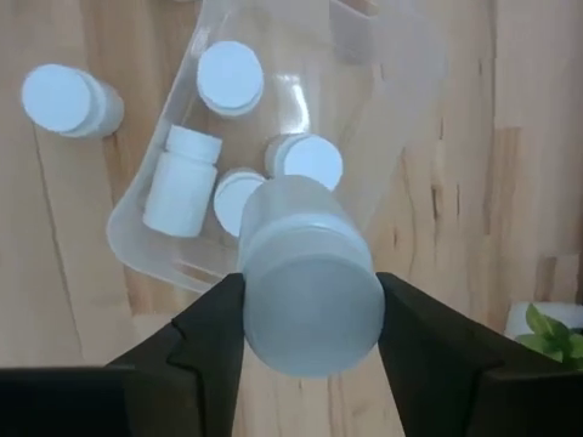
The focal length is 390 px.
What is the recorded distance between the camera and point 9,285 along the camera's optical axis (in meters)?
0.286

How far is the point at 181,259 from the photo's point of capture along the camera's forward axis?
11.97 inches

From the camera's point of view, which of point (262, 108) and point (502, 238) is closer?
point (262, 108)

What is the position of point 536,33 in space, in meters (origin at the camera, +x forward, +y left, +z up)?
(0.319, -0.193, 0.146)

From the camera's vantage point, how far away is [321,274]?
0.093 metres

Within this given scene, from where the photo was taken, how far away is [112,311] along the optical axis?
303 millimetres

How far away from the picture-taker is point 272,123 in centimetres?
29.6

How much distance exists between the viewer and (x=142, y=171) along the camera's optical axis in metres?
0.254

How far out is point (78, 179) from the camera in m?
0.280

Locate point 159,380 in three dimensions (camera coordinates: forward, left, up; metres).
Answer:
(0.046, 0.016, -0.019)

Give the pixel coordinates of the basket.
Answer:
(398,109)

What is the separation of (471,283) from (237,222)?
0.231 metres

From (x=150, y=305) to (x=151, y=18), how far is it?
212 millimetres

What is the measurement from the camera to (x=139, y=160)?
11.24 inches

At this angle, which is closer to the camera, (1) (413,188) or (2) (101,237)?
(2) (101,237)

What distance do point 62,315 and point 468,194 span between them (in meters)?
0.341

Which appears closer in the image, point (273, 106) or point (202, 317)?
point (202, 317)

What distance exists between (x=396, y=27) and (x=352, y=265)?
264mm
